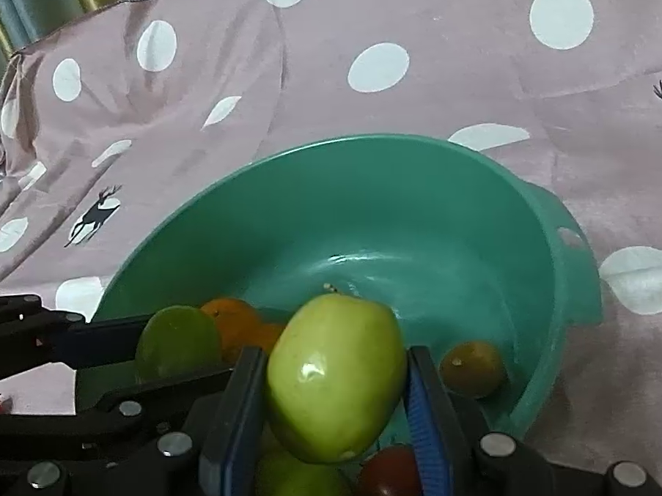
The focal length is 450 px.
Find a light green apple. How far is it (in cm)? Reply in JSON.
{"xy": [339, 357], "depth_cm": 9.8}
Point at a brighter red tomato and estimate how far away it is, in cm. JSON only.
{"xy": [388, 480], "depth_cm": 15.1}
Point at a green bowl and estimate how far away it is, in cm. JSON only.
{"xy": [408, 222], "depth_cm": 24.2}
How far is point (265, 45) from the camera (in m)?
0.510
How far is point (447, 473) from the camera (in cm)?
7.1
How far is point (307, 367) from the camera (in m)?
0.099
